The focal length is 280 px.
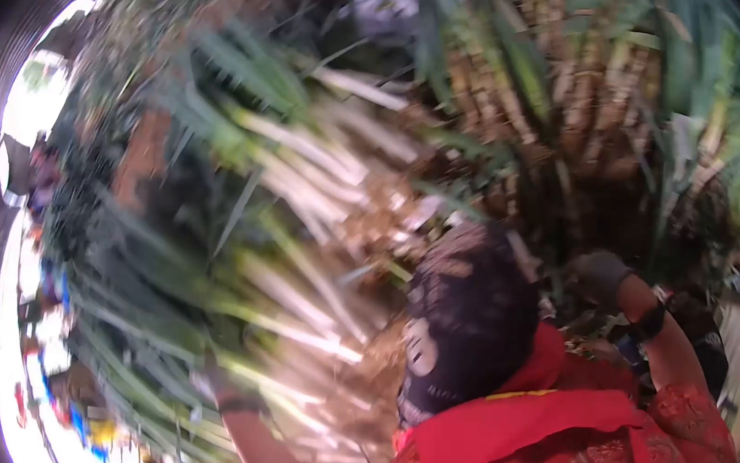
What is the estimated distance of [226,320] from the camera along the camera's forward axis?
1.970 feet

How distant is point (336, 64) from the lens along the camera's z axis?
2.376 feet

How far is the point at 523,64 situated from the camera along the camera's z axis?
458 mm

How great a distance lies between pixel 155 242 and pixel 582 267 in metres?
0.95

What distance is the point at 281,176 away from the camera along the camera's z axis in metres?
0.66

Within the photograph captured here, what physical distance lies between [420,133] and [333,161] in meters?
0.22

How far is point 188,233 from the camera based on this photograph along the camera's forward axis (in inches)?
24.61

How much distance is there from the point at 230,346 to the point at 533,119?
84.9 cm

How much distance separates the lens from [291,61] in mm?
599

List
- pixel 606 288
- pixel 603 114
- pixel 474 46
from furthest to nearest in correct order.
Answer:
pixel 474 46, pixel 603 114, pixel 606 288

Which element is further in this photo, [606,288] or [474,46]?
[474,46]

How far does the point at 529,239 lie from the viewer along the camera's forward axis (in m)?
0.54

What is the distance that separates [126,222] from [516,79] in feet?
3.61

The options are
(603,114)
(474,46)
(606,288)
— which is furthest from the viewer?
(474,46)

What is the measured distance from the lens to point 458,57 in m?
0.56

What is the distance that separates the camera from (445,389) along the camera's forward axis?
290 millimetres

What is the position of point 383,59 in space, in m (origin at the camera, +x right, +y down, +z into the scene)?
(0.034, -0.496, 0.704)

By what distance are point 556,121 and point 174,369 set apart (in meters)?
1.05

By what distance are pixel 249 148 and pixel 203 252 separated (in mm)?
280

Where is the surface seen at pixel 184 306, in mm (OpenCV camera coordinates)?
(-455, 178, 561)

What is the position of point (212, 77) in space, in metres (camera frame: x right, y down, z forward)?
(-0.431, -0.418, 0.593)

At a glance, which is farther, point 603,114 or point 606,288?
point 603,114
